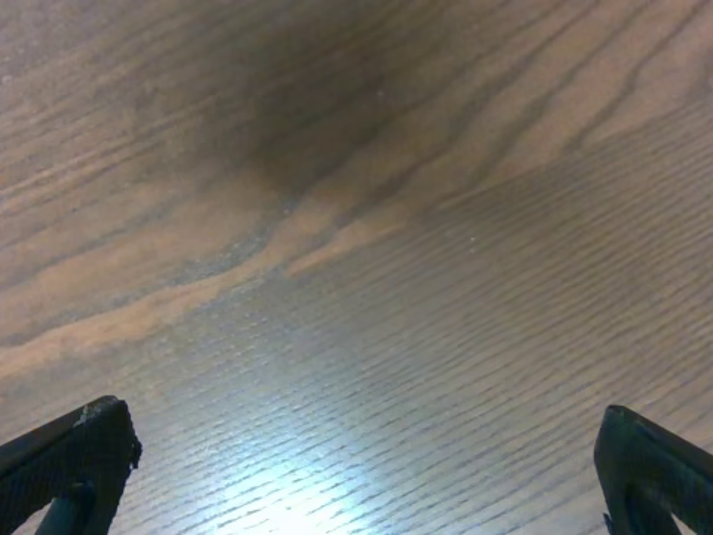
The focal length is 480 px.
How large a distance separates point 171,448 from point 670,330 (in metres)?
0.238

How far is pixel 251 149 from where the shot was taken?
0.724 ft

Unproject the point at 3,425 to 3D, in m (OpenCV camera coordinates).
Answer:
(-0.159, 0.071, 0.216)

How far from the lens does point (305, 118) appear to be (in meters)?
0.221

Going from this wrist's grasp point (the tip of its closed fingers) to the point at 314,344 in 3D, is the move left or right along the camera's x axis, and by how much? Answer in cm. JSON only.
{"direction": "left", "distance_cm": 1.9}

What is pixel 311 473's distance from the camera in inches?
8.64

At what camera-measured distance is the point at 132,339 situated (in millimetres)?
218

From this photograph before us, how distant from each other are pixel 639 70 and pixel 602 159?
4.7 cm

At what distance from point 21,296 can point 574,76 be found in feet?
0.901

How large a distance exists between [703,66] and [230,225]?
23.6cm

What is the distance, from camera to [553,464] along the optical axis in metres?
0.223

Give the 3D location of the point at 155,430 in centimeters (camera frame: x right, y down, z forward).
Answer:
(-9.1, 7.4, 21.8)

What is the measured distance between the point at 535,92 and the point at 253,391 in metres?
0.191

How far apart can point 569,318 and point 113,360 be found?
21.0cm

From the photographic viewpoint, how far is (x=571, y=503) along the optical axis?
22.3cm

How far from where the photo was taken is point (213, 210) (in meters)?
0.220

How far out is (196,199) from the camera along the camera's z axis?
0.721 feet

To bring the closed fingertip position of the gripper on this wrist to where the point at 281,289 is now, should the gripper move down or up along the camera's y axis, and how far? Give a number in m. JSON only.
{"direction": "up", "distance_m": 0.025}

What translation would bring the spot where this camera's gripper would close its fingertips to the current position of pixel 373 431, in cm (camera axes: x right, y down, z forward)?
(0.8, 4.1, 12.6)

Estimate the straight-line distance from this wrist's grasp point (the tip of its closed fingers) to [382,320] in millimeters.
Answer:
127

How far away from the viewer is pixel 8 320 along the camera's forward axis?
217mm

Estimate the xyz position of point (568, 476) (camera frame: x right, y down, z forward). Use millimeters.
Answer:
(99, 97, 223)
